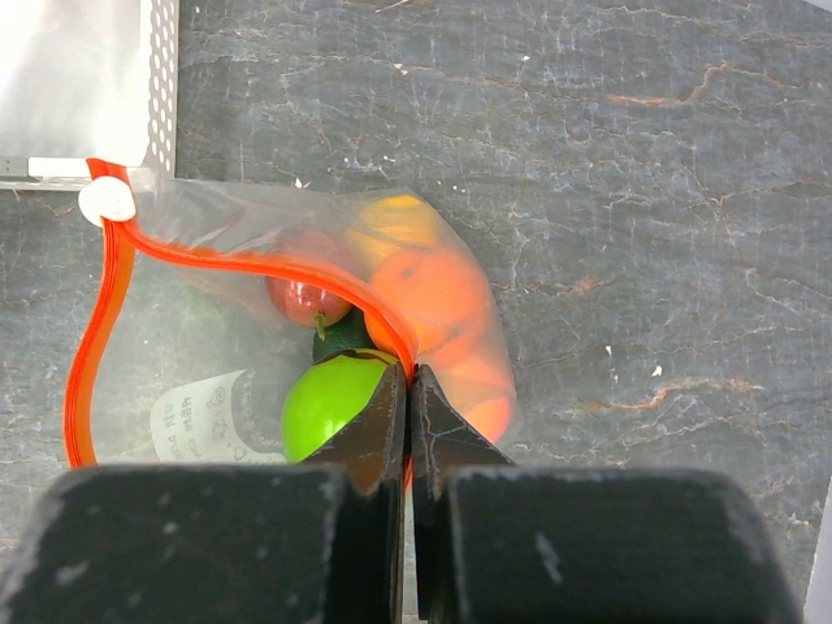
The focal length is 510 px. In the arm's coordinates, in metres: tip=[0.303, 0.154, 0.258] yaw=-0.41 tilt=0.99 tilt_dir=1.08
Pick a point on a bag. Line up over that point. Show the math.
Bag: at (189, 363)
Where the gripper would land: (371, 366)
Offset right in the image ~ -0.136 m
Offset up in the image ~ 0.002 m
Image right, in the arm's axes = (cos(yaw), sin(yaw)) = (cos(-0.41), sin(-0.41)) = (0.917, -0.399)
Image up, in the arm's axes = (-sin(yaw), cos(yaw)) = (0.399, 0.917)
Move = offset right * image right + offset up * image up = -0.136 * (0.917, -0.399) + 0.002 * (0.399, 0.917) = (-0.124, 0.056) m
Target = tip + move = (0.303, 0.154) + (-0.124, 0.056) = (0.179, 0.210) m
Distance to move = sqrt((-0.124)**2 + 0.056**2) = 0.136 m
Lined up before the move (within 0.02 m)? 0.136 >= 0.02, so no
